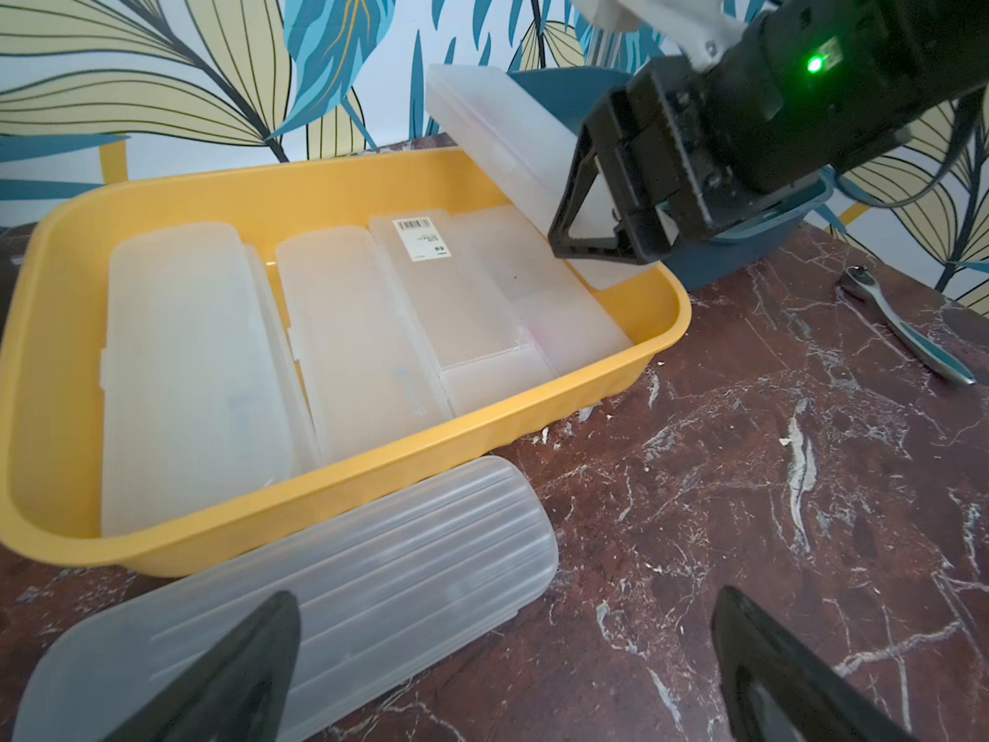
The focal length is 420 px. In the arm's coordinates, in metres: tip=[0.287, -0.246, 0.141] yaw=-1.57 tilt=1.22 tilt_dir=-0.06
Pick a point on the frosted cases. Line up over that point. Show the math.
Frosted cases: pixel (188, 360)
Going straight down, the gripper lands at: (462, 692)
Error right in the image ≈ -0.158 m
Error up in the image ≈ 0.127 m
Image right, in the arm's axes = (cos(yaw), sin(yaw)) = (cos(-1.57), sin(-1.57)) = (0.001, -1.000)
Image up, in the arm's axes = (-sin(yaw), cos(yaw)) = (1.000, 0.001)
Move = error right × image right + error up × image up = -0.158 × (0.001, -1.000) + 0.127 × (1.000, 0.001) = (0.127, 0.158) m
New position = tip + move = (0.287, -0.246) + (0.127, 0.158) = (0.414, -0.088) m
Length of the move = √(0.127² + 0.158²) = 0.203 m
Lined up already (within 0.02 m)? 0.203 ≥ 0.02, so no
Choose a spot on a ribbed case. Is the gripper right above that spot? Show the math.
Ribbed case: pixel (330, 564)
Going straight down, the gripper lands at: (462, 692)
Error right in the image ≈ -0.068 m
Error up in the image ≈ 0.045 m
Image right, in the arm's axes = (cos(yaw), sin(yaw)) = (cos(-1.57), sin(-1.57)) = (0.001, -1.000)
Image up, in the arm's axes = (-sin(yaw), cos(yaw)) = (1.000, 0.001)
Move = error right × image right + error up × image up = -0.068 × (0.001, -1.000) + 0.045 × (1.000, 0.001) = (0.045, 0.068) m
New position = tip + move = (0.287, -0.246) + (0.045, 0.068) = (0.332, -0.178) m
Length of the move = √(0.045² + 0.068²) = 0.082 m
Lined up (within 0.02 m)? 0.082 ≥ 0.02, so no
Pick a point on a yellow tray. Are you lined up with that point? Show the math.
Yellow tray: pixel (27, 397)
Going straight down, the gripper lands at: (462, 692)
Error right in the image ≈ -0.195 m
Error up in the image ≈ 0.084 m
Image right, in the arm's axes = (cos(yaw), sin(yaw)) = (cos(-1.57), sin(-1.57)) = (0.001, -1.000)
Image up, in the arm's axes = (-sin(yaw), cos(yaw)) = (1.000, 0.001)
Move = error right × image right + error up × image up = -0.195 × (0.001, -1.000) + 0.084 × (1.000, 0.001) = (0.084, 0.195) m
New position = tip + move = (0.287, -0.246) + (0.084, 0.195) = (0.371, -0.051) m
Length of the move = √(0.084² + 0.195²) = 0.212 m
Lined up (within 0.02 m)? 0.212 ≥ 0.02, so no
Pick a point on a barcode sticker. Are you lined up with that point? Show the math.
Barcode sticker: pixel (423, 239)
Going straight down, the gripper lands at: (462, 692)
Error right in the image ≈ -0.053 m
Error up in the image ≈ 0.278 m
Image right, in the arm's axes = (cos(yaw), sin(yaw)) = (cos(-1.57), sin(-1.57)) = (0.001, -1.000)
Image up, in the arm's axes = (-sin(yaw), cos(yaw)) = (1.000, 0.001)
Move = error right × image right + error up × image up = -0.053 × (0.001, -1.000) + 0.278 × (1.000, 0.001) = (0.278, 0.053) m
New position = tip + move = (0.287, -0.246) + (0.278, 0.053) = (0.565, -0.193) m
Length of the move = √(0.278² + 0.053²) = 0.283 m
Lined up (within 0.02 m)? 0.283 ≥ 0.02, so no
